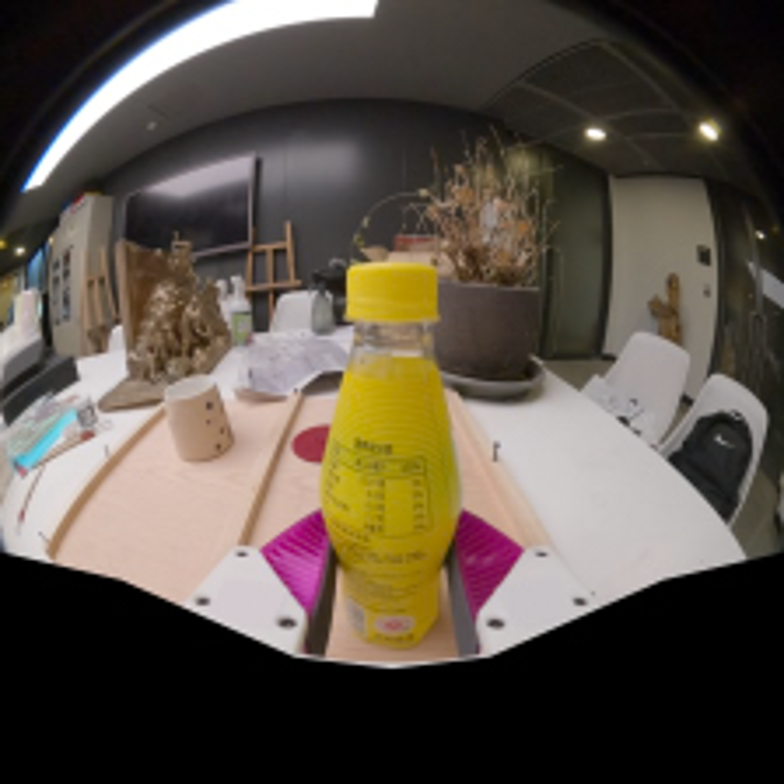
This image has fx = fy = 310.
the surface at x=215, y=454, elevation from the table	0.0 centimetres.
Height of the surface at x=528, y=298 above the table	19.1 centimetres.
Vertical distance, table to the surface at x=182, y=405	8.2 centimetres.
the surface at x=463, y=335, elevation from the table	11.3 centimetres.
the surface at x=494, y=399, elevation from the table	0.0 centimetres.
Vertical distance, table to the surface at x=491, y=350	9.2 centimetres.
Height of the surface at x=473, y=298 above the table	18.1 centimetres.
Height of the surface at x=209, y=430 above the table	4.0 centimetres.
